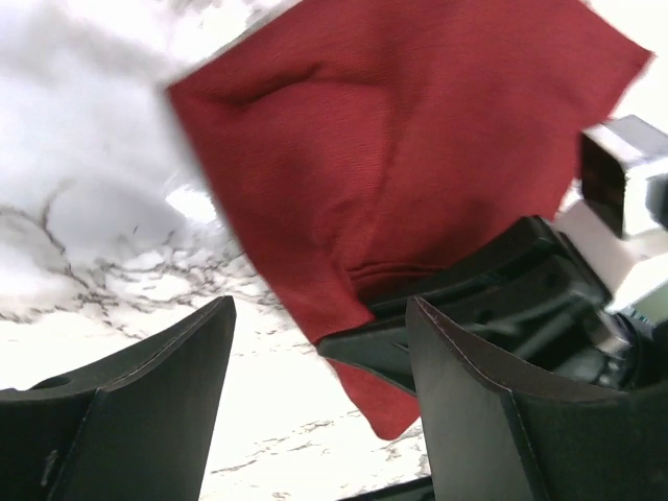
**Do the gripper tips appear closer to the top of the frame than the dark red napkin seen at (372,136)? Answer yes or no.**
no

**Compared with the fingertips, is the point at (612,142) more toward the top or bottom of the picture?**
top

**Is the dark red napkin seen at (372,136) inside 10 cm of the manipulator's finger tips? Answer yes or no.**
yes

